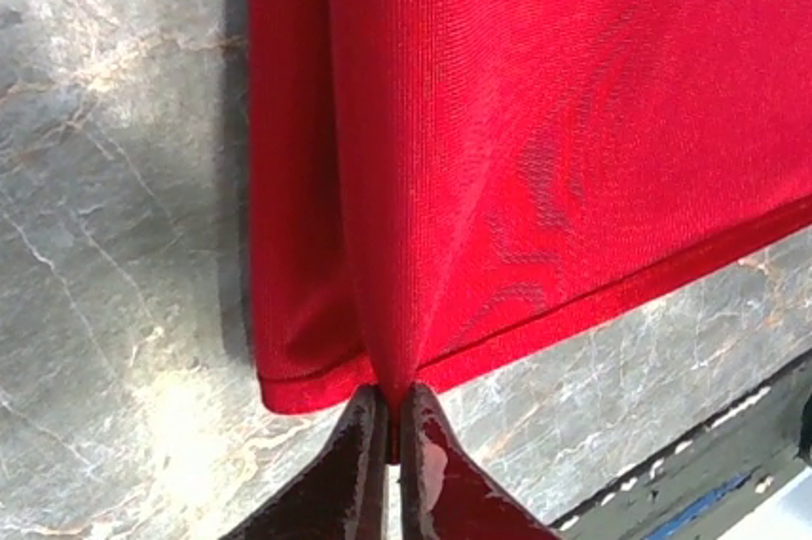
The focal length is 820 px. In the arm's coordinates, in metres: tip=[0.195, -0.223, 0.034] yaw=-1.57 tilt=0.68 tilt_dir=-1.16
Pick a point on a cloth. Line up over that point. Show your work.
Cloth: pixel (606, 36)
Going straight down, the gripper lands at: (340, 349)
Offset right in the image ~ 0.068 m
Offset up in the image ~ 0.048 m
Image right, in the arm's axes = (cos(yaw), sin(yaw)) = (cos(-1.57), sin(-1.57)) = (0.001, -1.000)
Image up, in the arm's axes = (-sin(yaw), cos(yaw)) = (1.000, 0.001)
Move = offset right * image right + offset up * image up = 0.068 * (0.001, -1.000) + 0.048 * (1.000, 0.001) = (0.048, -0.068) m
Target = tip + move = (0.195, -0.223) + (0.048, -0.068) = (0.243, -0.291) m
Distance to move = sqrt(0.048**2 + (-0.068)**2) = 0.083 m
Already lined up (within 0.02 m)? 0.083 >= 0.02, so no
